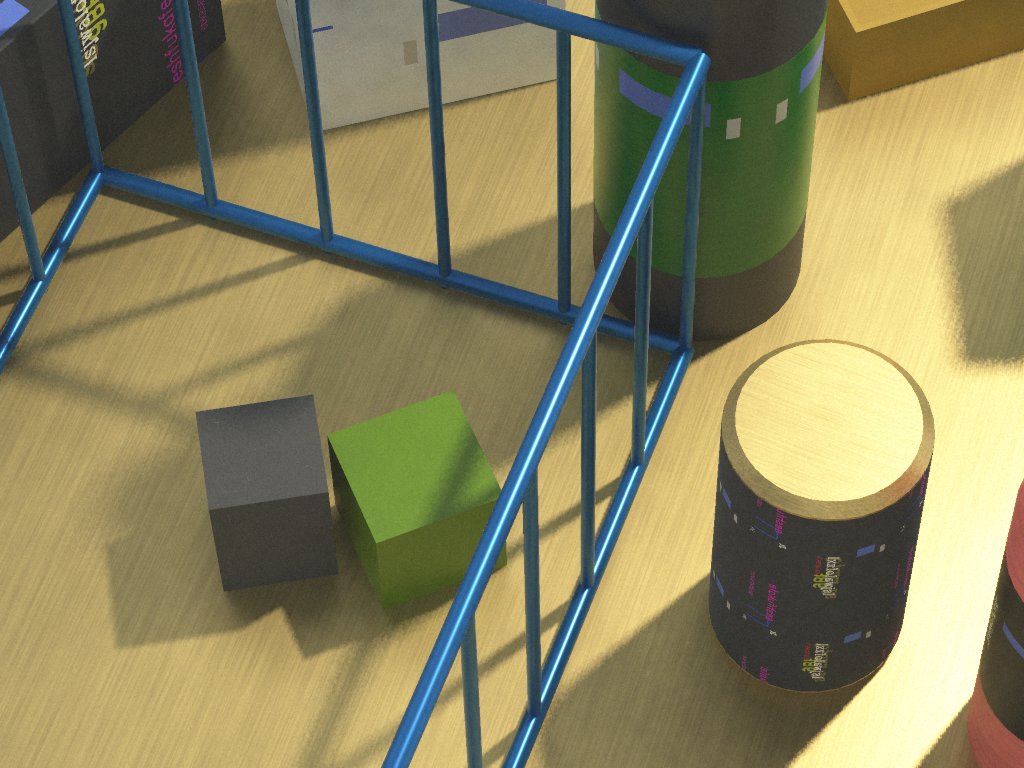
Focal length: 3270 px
Operator: distance from camera to the block seen at (267, 492)? Reply in plain English.
Robot: The camera is separated from the block seen at (267, 492) by 107.8 cm.
Operator: At what distance from the camera does the spot at pixel (774, 339) appear? Reply in plain English.
Robot: Relative to the camera, the spot at pixel (774, 339) sits at a depth of 117.3 cm.
Operator: For this image, determine the depth of the cube seen at (413, 496). Reply in plain English.
Robot: From where the picture was taken, the cube seen at (413, 496) is about 108.7 cm away.
Operator: Give an estimate of the distance between the block seen at (267, 492) and the cube seen at (413, 496). Reply in plain English.
Robot: In the real scene, the block seen at (267, 492) and the cube seen at (413, 496) are separated by 4.9 cm, point to point.
Operator: Tell me how far into the scene the can seen at (817, 513) sits, measured from the camera. Reply in plain English.
Robot: The distance between the lens and the can seen at (817, 513) is 99.6 cm.
